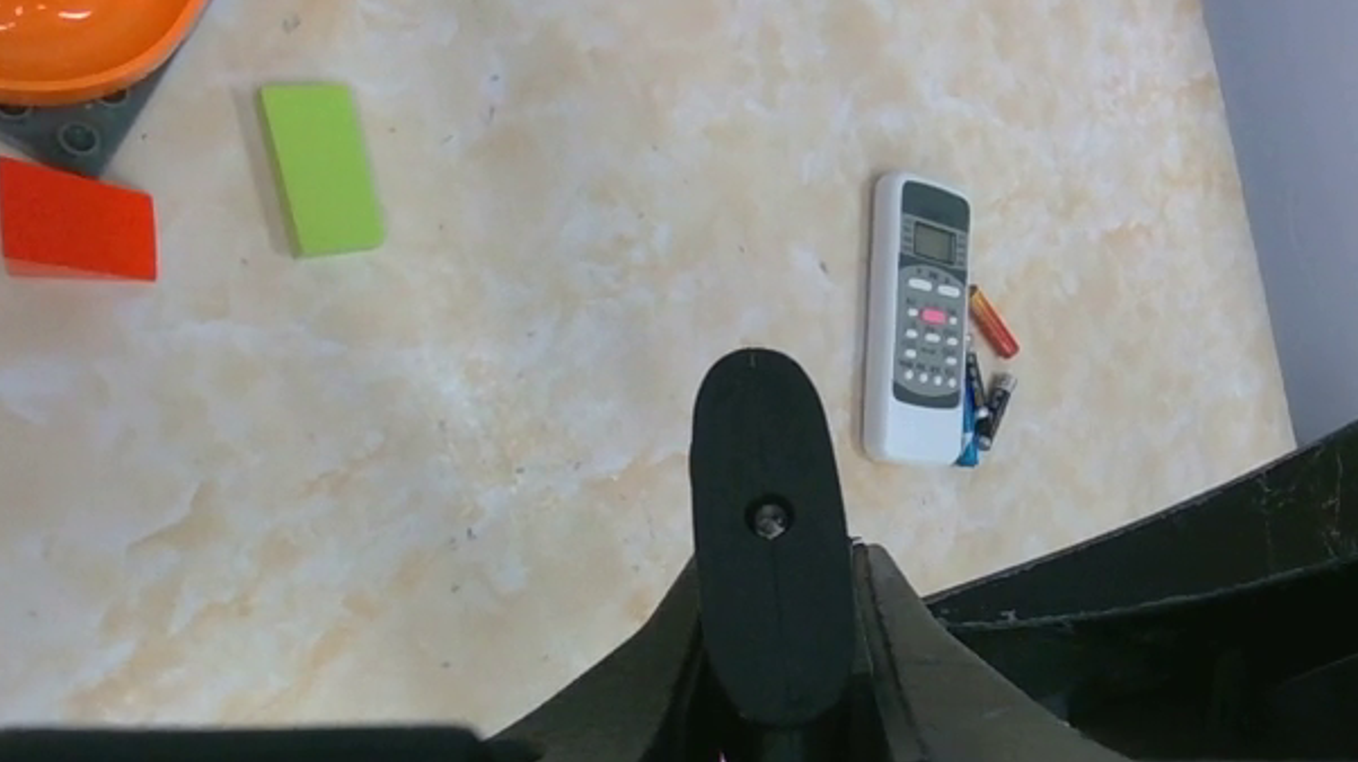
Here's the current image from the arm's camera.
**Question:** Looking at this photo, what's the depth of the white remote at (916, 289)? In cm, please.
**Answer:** 44.9 cm

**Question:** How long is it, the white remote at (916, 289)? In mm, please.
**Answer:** 131 mm

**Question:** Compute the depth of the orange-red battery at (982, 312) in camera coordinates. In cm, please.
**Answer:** 49.1 cm

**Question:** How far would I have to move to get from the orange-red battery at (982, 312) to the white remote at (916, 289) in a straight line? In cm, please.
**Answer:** 5.7 cm

